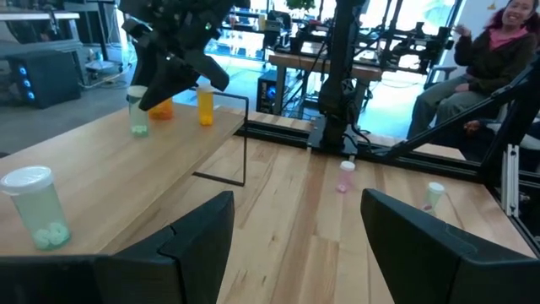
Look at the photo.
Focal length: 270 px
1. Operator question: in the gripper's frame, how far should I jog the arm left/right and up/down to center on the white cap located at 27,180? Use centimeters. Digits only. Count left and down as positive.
(18.2, 2.6)
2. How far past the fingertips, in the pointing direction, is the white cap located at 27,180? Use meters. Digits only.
0.074
